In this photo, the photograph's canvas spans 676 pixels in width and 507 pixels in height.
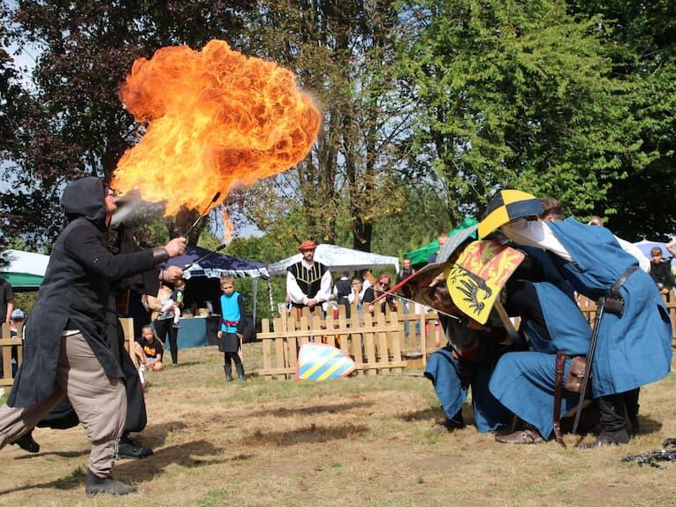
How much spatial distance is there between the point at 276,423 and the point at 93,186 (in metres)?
3.41

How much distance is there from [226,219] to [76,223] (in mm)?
1250

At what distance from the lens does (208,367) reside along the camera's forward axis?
592 inches

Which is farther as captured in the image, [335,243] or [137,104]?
[335,243]

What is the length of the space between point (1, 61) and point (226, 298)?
1095 centimetres

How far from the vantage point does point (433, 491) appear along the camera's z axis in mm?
5437

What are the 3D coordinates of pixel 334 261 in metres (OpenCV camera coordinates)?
(-0.10, 0.21, 23.44)

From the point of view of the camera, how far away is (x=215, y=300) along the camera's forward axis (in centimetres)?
2550

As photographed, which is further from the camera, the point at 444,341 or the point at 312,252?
the point at 444,341

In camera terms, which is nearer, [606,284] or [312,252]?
[606,284]

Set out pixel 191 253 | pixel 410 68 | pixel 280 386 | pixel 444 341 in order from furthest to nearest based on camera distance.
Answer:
pixel 410 68, pixel 191 253, pixel 444 341, pixel 280 386

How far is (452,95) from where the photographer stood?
24.7 m

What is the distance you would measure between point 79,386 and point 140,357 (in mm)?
7798

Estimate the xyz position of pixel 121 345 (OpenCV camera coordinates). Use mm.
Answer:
(-1629, 695, 6508)

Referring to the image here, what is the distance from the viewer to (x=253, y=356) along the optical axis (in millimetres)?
17657

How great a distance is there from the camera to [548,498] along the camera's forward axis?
5.11 metres

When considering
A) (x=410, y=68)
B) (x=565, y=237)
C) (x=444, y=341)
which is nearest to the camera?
(x=565, y=237)

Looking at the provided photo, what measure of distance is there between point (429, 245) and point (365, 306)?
532 centimetres

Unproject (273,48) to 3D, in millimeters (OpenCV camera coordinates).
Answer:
(-1822, -5810, 24304)

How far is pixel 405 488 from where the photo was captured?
218 inches

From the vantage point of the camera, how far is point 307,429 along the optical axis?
7829 mm

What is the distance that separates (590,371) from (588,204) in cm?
1957

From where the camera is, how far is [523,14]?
2430cm
